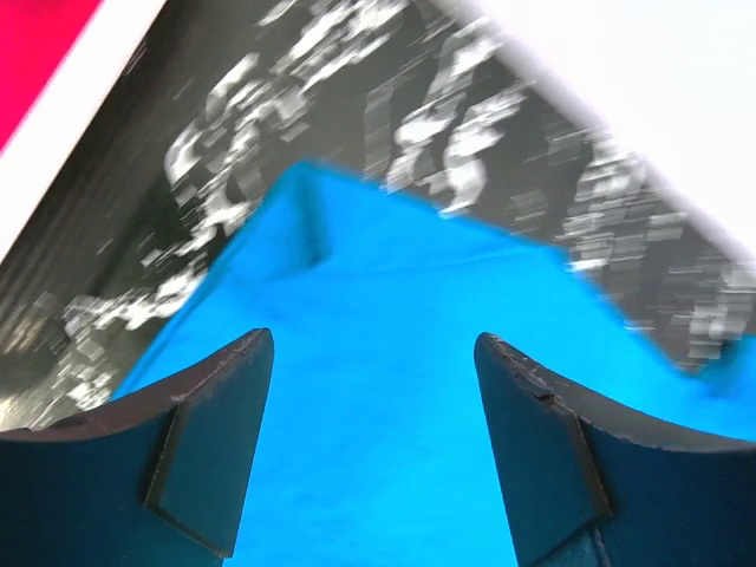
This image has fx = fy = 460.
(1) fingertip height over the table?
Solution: 5.4 in
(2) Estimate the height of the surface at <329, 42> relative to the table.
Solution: 0.0 in
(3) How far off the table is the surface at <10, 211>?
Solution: 4.1 in
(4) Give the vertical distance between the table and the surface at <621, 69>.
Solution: 2.3 in
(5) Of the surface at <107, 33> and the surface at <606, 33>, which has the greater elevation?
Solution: the surface at <107, 33>
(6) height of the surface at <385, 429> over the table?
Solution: 0.0 in
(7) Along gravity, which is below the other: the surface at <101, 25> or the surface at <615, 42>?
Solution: the surface at <615, 42>
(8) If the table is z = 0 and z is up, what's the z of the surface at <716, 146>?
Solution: 2.6 in
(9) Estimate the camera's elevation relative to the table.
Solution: 10.7 in
